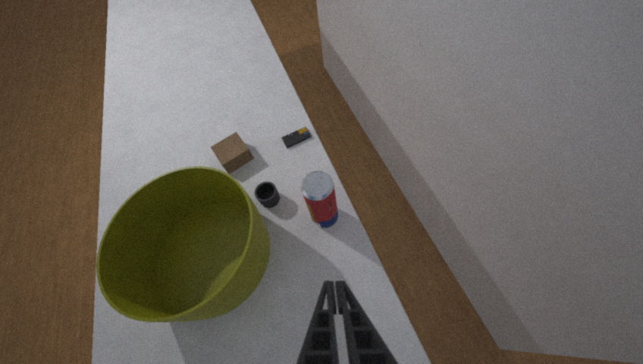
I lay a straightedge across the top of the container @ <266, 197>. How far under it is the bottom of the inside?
3.2cm
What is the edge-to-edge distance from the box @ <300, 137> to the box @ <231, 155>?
7.8cm
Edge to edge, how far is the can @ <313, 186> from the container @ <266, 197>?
7.6cm
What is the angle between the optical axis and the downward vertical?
30 degrees
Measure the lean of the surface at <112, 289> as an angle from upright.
1 degree
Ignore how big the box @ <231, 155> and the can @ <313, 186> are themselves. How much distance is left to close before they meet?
19.5cm
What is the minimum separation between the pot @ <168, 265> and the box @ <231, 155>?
6.2cm
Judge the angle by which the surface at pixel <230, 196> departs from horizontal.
84 degrees
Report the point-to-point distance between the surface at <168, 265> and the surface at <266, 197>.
22.7cm
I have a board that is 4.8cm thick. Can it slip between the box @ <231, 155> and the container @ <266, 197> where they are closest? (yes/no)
yes
